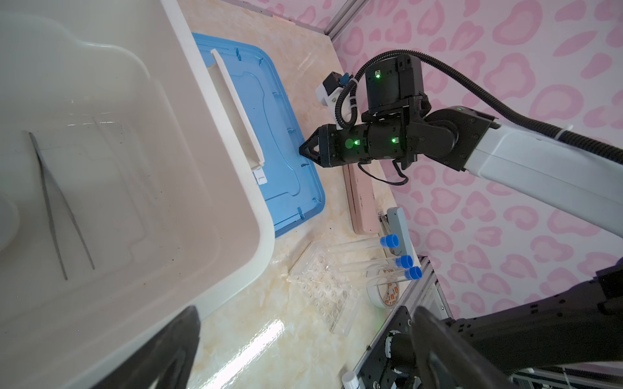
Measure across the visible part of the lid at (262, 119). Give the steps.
True size ~ 33.8 cm
Opposite edges: (229, 40), (304, 221)
Size in pixels = sqrt((304 - 229)**2 + (221 - 40)**2) = 196 px
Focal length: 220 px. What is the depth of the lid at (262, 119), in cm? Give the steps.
Depth = focal length * true size / size in pixels = 220 * 33.8 / 196 = 37.9 cm
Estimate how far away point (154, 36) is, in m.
0.178
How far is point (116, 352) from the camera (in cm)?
9.8
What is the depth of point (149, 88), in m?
0.209
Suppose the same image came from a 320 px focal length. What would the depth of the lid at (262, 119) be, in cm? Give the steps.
Depth = focal length * true size / size in pixels = 320 * 33.8 / 196 = 55.2 cm
